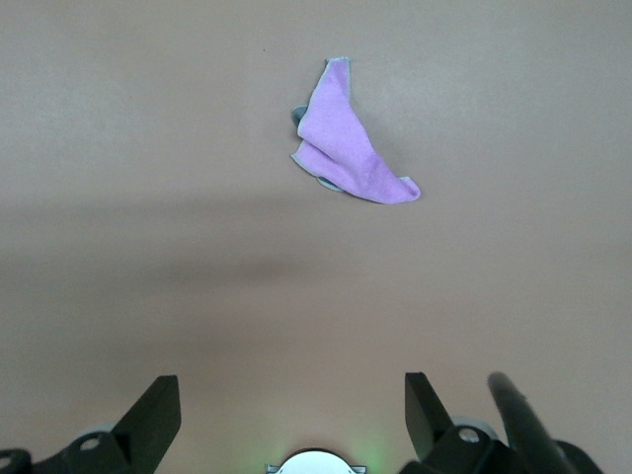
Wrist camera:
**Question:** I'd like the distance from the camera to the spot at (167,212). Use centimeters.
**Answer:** Close to 59.3 centimeters.

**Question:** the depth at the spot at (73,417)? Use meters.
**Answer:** It's 0.686 meters away.

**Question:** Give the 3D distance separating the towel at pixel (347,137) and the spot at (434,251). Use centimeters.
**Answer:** Estimated: 22.6 centimeters.

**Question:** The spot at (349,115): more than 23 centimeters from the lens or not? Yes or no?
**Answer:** yes

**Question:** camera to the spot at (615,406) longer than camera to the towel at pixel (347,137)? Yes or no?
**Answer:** yes

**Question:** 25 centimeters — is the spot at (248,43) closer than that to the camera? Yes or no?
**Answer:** no

